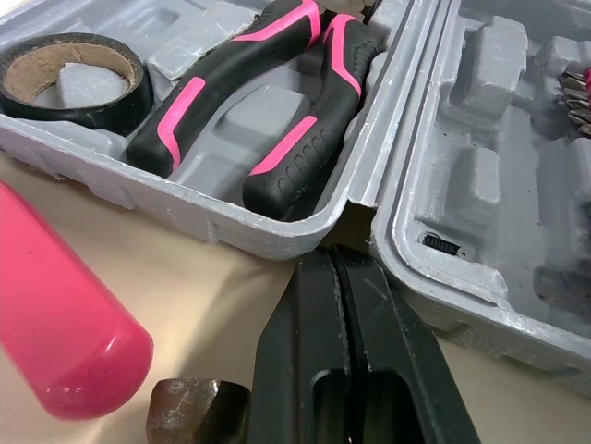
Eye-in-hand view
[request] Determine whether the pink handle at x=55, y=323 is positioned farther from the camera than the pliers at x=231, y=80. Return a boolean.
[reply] False
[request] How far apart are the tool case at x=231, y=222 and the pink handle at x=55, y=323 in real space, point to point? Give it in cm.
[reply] Straight line: 3.8 cm.
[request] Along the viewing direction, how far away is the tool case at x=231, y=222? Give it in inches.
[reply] I'd estimate 3.2 in.
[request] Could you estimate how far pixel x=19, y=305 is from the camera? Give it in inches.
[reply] That's 2.6 in.
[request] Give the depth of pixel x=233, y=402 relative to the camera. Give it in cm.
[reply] Roughly 6.6 cm.
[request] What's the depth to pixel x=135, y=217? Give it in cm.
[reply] Roughly 9.6 cm from the viewpoint.
